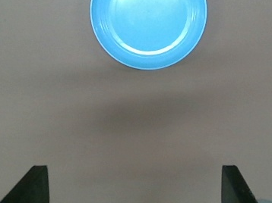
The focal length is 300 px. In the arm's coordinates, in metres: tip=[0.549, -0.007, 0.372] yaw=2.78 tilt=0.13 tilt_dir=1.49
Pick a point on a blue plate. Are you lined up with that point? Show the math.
Blue plate: pixel (149, 10)
Going straight down, the gripper lands at: (140, 51)
Gap right in the image ≈ 0.016 m
Gap up in the image ≈ 0.072 m
Image right, in the arm's axes = (cos(yaw), sin(yaw)) = (cos(2.78), sin(2.78)) = (-0.935, 0.354)
Image up, in the arm's axes = (-sin(yaw), cos(yaw)) = (-0.354, -0.935)
Move = gap right × image right + gap up × image up = 0.016 × (-0.935, 0.354) + 0.072 × (-0.354, -0.935) = (-0.040, -0.062) m
Target = tip + move = (0.549, -0.007) + (-0.040, -0.062) = (0.509, -0.069) m
Length of the move = √((-0.040)² + (-0.062)²) = 0.074 m
Lined up (within 0.02 m)? 0.074 ≥ 0.02, so no
